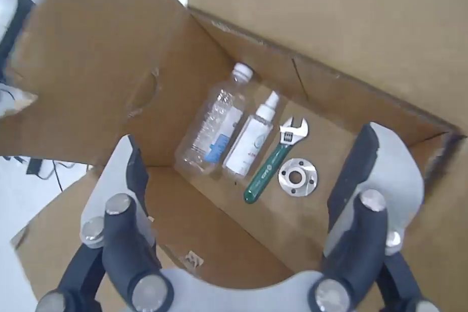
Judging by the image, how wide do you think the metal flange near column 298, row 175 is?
Around 6 cm across.
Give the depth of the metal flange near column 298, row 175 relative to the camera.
It's roughly 35 cm from the lens.
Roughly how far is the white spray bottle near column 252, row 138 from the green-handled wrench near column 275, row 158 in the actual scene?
About 5 cm, straight-line.
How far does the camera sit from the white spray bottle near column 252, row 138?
Estimated at 35 cm.
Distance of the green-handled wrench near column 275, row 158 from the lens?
I'd say 36 cm.
